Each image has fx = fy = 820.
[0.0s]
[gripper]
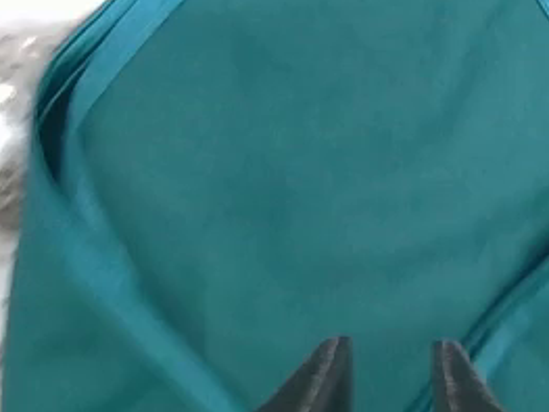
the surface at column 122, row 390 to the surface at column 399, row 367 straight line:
85 mm
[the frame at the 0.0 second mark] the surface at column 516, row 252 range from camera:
263 mm
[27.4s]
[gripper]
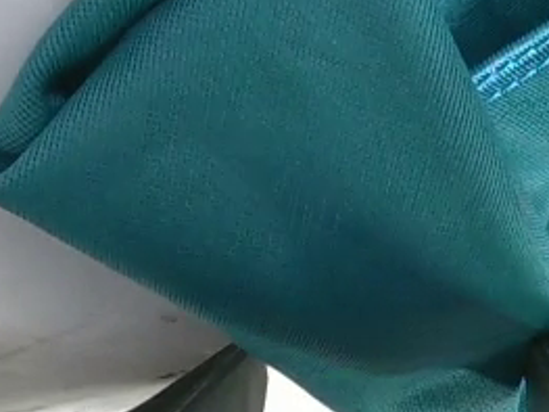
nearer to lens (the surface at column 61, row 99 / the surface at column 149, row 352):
the surface at column 61, row 99
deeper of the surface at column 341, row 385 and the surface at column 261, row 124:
the surface at column 341, row 385
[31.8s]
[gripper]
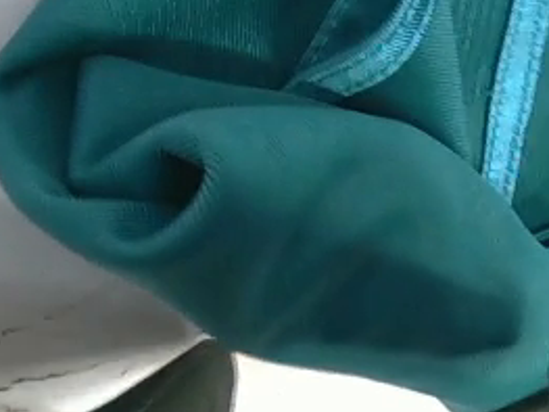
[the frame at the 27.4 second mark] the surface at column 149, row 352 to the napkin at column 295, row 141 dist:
52 mm
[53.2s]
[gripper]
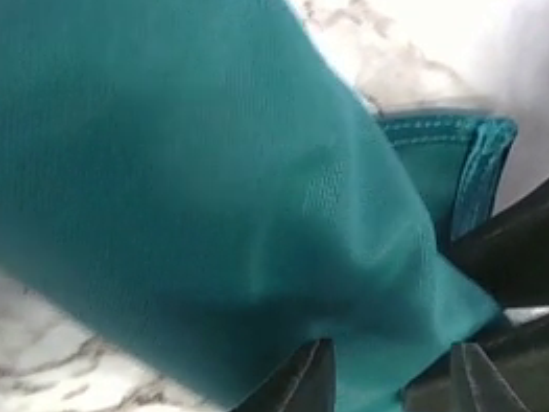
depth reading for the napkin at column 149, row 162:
123 mm
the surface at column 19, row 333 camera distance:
153 mm
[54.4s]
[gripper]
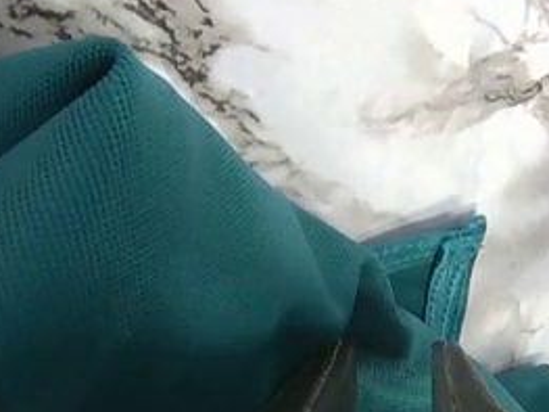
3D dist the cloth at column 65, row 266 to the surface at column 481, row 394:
55 mm
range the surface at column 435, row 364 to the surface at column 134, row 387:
46 mm
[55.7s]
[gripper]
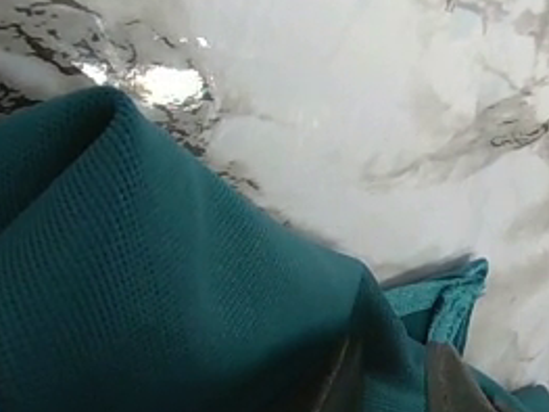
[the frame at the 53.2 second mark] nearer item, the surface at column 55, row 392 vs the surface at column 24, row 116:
the surface at column 24, row 116
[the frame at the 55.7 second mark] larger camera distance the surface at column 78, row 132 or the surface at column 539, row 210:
the surface at column 539, row 210
